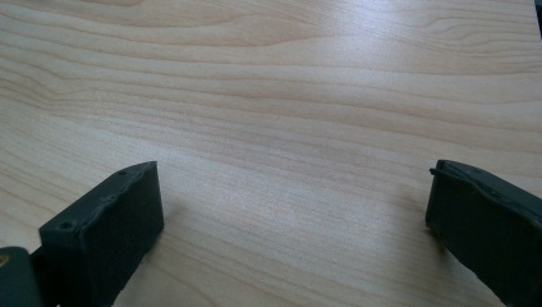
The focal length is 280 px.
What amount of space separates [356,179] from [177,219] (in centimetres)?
6.7

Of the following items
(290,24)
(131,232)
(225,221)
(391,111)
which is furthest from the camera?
(290,24)

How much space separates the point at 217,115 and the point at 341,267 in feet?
0.25

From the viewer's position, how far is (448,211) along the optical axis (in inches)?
3.07

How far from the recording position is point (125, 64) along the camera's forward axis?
0.13m

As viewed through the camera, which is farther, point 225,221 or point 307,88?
point 307,88

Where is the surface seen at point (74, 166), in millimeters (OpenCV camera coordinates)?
(-77, 5, 108)

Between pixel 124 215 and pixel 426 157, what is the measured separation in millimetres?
106

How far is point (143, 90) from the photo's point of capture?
12.5 cm

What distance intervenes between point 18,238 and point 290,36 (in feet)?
0.46

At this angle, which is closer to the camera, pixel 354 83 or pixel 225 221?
pixel 225 221

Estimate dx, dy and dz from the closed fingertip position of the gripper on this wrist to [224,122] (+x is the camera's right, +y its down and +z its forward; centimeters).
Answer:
(-2.8, -2.0, 0.5)

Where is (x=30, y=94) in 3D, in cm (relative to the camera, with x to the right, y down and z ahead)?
(-10.9, -2.7, 12.5)

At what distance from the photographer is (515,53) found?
5.32 inches

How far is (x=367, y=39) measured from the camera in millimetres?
140

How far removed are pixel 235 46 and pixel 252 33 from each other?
1.2cm

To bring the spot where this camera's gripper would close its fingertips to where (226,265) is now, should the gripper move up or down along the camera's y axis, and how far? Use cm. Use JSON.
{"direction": "down", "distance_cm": 3.0}

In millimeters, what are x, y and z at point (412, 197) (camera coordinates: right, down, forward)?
(52, 16, 102)

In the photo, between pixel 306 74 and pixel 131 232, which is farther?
pixel 306 74

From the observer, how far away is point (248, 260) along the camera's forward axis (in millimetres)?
92

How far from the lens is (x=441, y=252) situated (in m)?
0.09

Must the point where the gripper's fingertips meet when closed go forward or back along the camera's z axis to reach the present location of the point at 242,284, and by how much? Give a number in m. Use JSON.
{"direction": "back", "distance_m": 0.024}

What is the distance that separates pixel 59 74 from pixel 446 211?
167mm

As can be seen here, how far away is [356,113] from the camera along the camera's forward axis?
0.12m

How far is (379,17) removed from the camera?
0.15m

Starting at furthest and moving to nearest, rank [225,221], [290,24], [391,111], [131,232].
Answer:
1. [290,24]
2. [391,111]
3. [225,221]
4. [131,232]

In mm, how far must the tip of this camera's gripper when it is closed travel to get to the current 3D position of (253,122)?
26
